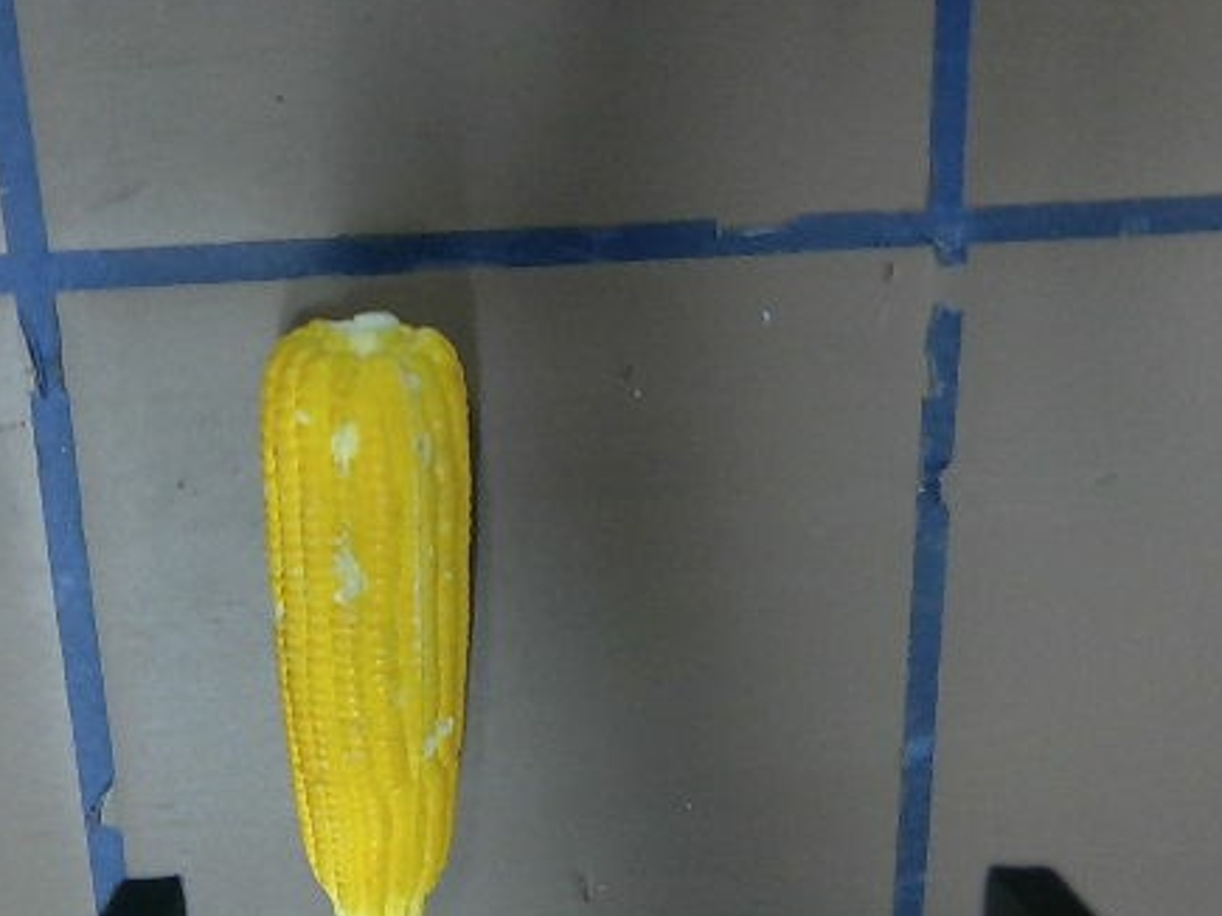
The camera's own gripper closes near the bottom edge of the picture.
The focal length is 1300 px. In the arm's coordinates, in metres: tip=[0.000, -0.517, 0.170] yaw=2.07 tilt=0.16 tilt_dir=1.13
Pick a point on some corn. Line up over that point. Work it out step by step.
Corn: pixel (369, 630)
Where the gripper would land: (461, 506)
Offset right in the picture ≈ -0.024 m
Offset up in the picture ≈ -0.028 m
Picture right, in the arm's axes = (cos(yaw), sin(yaw)) = (cos(2.07), sin(2.07)) = (-0.479, 0.878)
Picture up, in the arm's axes = (-sin(yaw), cos(yaw)) = (-0.878, -0.479)
Move = offset right * picture right + offset up * picture up = -0.024 * (-0.479, 0.878) + (-0.028) * (-0.878, -0.479) = (0.036, -0.008) m
Goal = tip + move = (0.000, -0.517) + (0.036, -0.008) = (0.036, -0.525) m
Length of the move = sqrt(0.036^2 + (-0.008)^2) = 0.037 m
Already lined up (within 0.02 m)? 0.037 >= 0.02, so no
